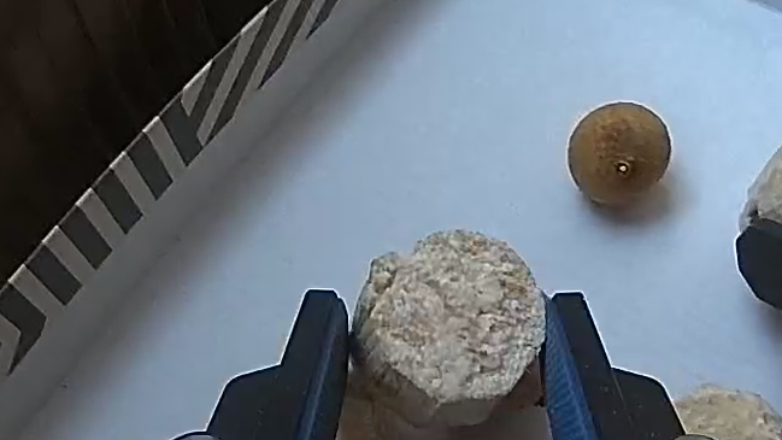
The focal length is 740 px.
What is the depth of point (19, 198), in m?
0.274
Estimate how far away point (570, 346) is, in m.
0.103
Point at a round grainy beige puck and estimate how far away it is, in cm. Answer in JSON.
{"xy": [452, 312], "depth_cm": 11.6}
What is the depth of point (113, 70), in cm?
31.1
